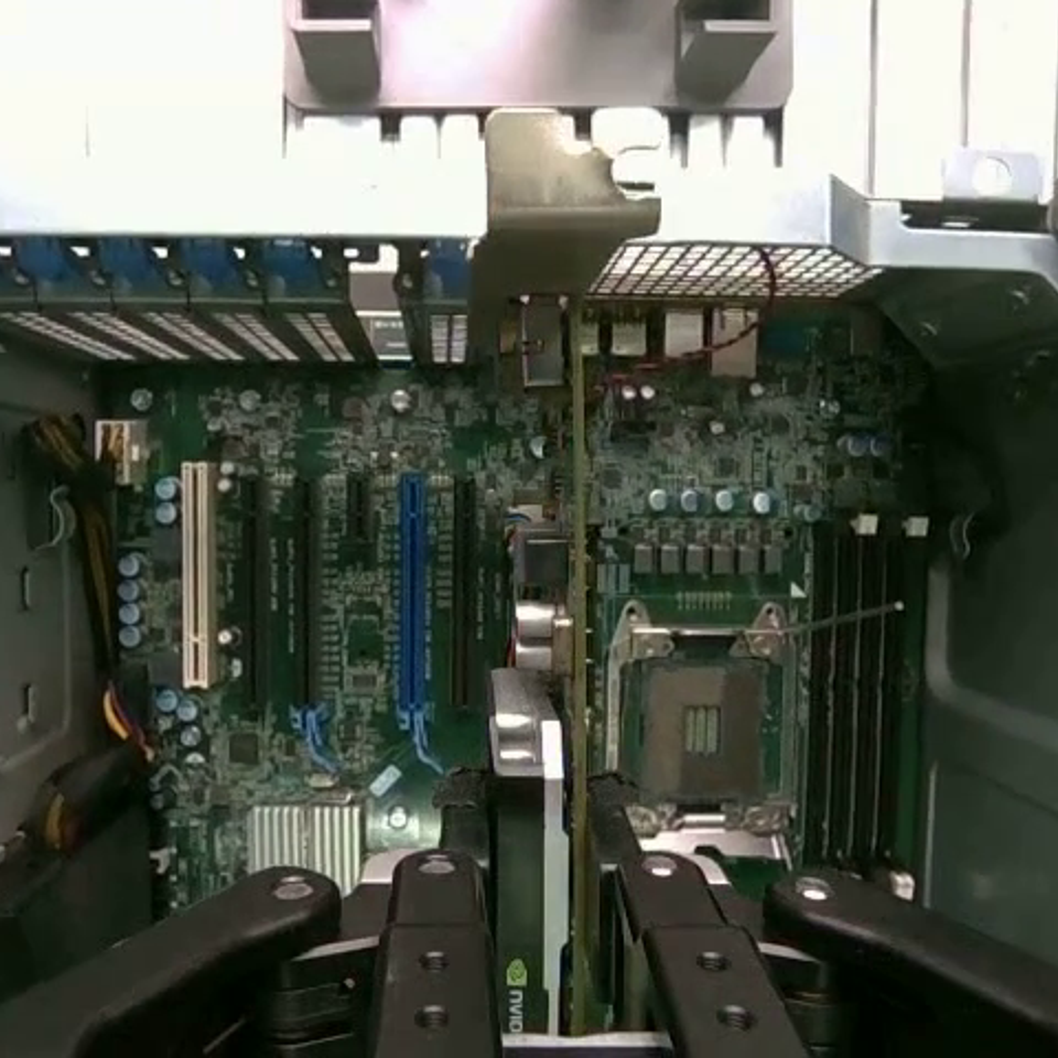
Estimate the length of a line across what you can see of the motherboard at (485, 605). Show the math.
True span ≈ 30.6 cm
Endpoints: (119, 633), (901, 575)
Span in pixels = sqrt((901 - 119)^2 + (633 - 575)^2) = 784 px
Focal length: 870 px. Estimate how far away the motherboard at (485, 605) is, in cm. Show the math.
Distance from the camera = focal length * true span / span in pixels = 870 * 30.6 / 784 = 34.0 cm
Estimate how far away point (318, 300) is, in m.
0.230
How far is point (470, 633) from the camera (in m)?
0.341
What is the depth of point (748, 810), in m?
0.346
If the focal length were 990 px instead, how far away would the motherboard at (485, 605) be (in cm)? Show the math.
Distance from the camera = focal length * true span / span in pixels = 990 * 30.6 / 784 = 38.6 cm
